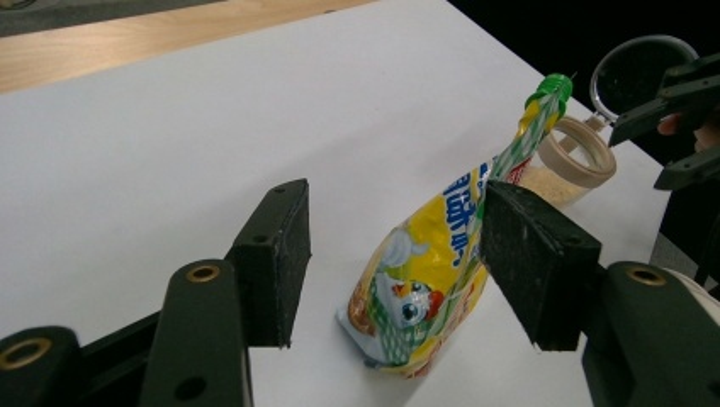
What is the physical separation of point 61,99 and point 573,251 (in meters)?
0.375

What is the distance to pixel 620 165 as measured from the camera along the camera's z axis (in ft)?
1.706

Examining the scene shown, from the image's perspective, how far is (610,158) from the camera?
1.118 feet

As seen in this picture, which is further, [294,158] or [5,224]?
[294,158]

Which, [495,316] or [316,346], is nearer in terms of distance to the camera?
[316,346]

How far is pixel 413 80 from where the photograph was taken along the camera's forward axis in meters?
0.473

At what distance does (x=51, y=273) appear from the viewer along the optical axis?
22.5 cm

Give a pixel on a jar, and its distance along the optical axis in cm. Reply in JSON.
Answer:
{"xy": [568, 161], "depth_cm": 31.7}

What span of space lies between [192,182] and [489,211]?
25.3 centimetres

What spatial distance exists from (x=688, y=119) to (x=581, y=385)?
0.746 feet

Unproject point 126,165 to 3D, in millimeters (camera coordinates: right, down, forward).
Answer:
(-180, -30, 282)

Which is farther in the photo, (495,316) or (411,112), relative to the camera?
(411,112)

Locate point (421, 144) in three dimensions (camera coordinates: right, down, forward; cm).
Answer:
(6.8, -6.5, 40.8)

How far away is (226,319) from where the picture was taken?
0.060m

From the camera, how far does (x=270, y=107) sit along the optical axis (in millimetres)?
367

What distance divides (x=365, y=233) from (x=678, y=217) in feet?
4.773

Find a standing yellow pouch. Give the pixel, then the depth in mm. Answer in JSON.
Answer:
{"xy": [428, 282], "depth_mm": 194}

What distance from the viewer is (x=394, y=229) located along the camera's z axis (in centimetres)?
22.1

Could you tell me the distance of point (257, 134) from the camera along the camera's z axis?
342 millimetres
